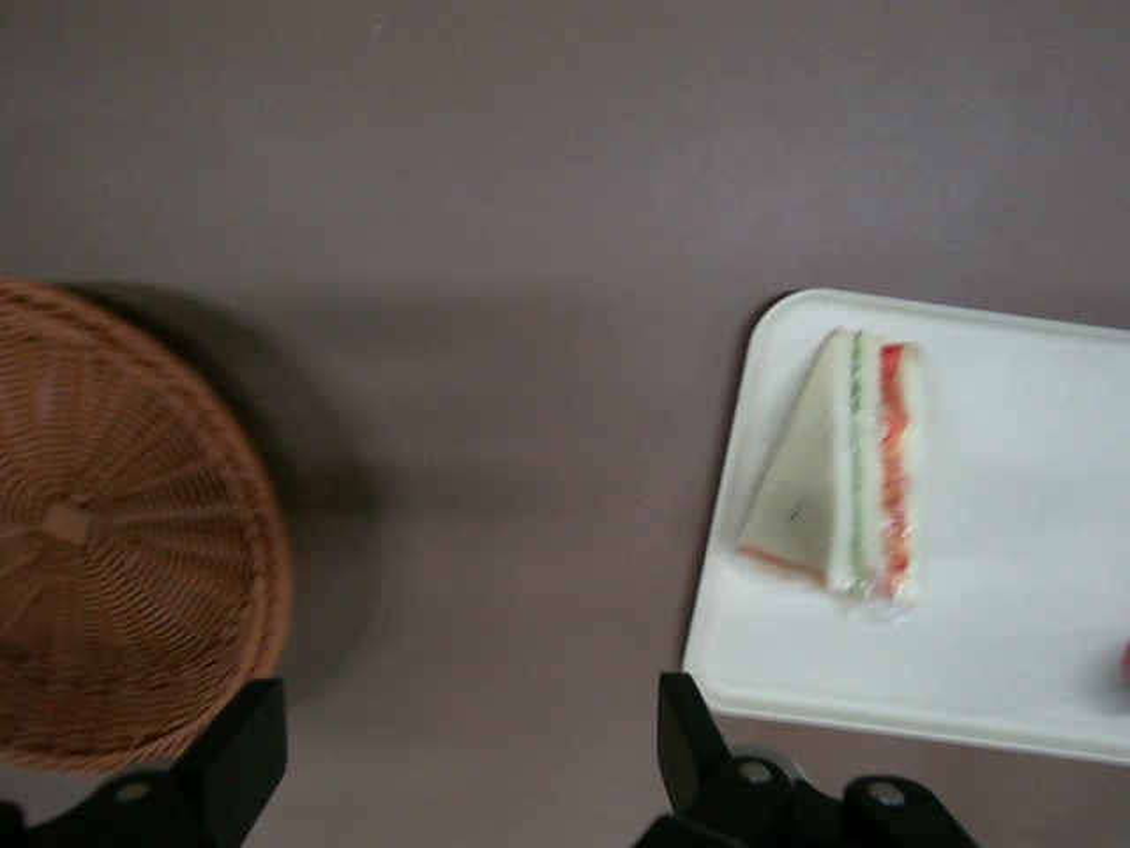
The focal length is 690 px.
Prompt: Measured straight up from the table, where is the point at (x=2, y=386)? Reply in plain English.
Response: Relative to the table, the height of the point at (x=2, y=386) is 1.9 centimetres.

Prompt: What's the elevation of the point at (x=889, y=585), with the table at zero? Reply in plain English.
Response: Measured up from the table, the point at (x=889, y=585) is at 2.4 centimetres.

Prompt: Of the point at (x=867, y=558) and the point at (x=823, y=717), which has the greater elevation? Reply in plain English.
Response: The one that's higher is the point at (x=867, y=558).

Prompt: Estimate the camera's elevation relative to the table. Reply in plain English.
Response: The camera is 38.0 centimetres above the table.

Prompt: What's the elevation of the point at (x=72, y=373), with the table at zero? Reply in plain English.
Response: The point at (x=72, y=373) is 1.9 centimetres above the table.

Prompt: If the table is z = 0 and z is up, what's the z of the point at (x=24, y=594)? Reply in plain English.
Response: Measured up from the table, the point at (x=24, y=594) is at 1.9 centimetres.

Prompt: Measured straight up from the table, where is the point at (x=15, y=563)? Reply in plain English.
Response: The point at (x=15, y=563) is 1.8 centimetres above the table.

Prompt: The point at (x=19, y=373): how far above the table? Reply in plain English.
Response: Relative to the table, the height of the point at (x=19, y=373) is 1.9 centimetres.

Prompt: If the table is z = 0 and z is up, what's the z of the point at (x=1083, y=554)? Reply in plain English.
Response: The point at (x=1083, y=554) is 0.0 centimetres above the table.

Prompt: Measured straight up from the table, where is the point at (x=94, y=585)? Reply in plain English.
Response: Measured up from the table, the point at (x=94, y=585) is at 1.8 centimetres.

